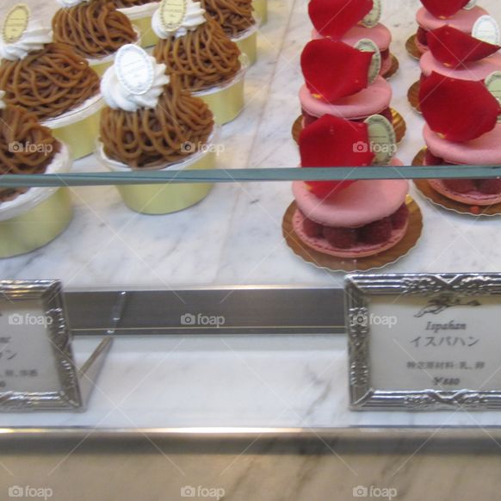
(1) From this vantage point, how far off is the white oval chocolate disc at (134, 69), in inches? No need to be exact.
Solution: Around 23 in
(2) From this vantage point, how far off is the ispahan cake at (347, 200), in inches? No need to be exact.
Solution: Around 21 in
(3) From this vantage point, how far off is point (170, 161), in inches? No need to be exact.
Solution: Around 24 in
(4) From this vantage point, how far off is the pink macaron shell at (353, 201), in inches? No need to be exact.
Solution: Around 21 in
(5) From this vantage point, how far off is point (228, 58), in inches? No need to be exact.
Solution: Around 28 in
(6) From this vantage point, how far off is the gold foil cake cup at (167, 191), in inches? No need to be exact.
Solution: Around 23 in
